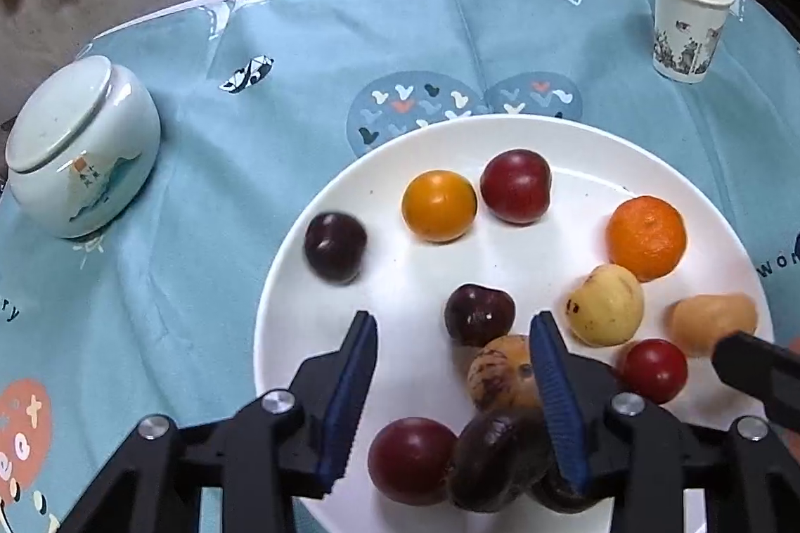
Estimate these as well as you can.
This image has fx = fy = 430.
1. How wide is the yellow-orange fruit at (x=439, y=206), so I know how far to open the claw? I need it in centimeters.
3.8 centimetres
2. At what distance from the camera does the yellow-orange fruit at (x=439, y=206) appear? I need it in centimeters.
21.1 centimetres
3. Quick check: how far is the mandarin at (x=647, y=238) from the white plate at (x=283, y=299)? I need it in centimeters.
17.7 centimetres
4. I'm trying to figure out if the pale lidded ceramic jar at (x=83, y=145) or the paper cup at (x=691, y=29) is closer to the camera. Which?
The pale lidded ceramic jar
